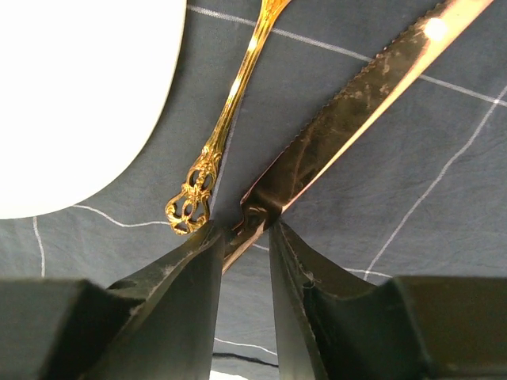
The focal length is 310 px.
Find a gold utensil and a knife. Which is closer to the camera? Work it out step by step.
Gold utensil: at (198, 186), depth ≈ 13.7 cm
Knife: at (383, 81), depth ≈ 10.6 cm
Comparison: 10.6 < 13.7
Answer: knife
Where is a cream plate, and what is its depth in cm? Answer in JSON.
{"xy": [87, 66], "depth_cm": 10.3}
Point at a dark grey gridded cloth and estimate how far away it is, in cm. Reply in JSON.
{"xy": [413, 201], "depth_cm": 13.8}
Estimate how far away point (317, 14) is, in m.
0.097
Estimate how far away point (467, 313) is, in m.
0.031
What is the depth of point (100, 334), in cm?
3.4
